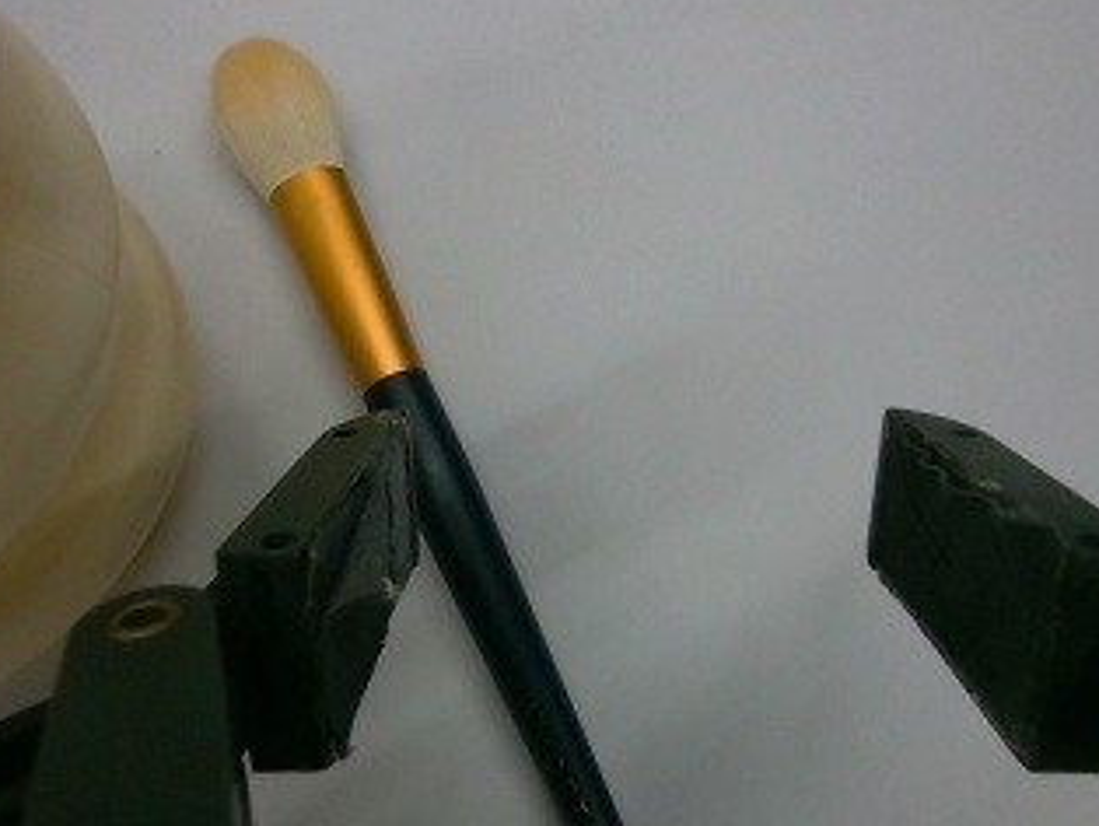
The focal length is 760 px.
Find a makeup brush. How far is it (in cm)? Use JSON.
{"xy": [271, 96], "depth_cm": 14.7}
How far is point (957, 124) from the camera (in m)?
0.201
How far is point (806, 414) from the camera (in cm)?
16.2
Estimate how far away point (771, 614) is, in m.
0.145
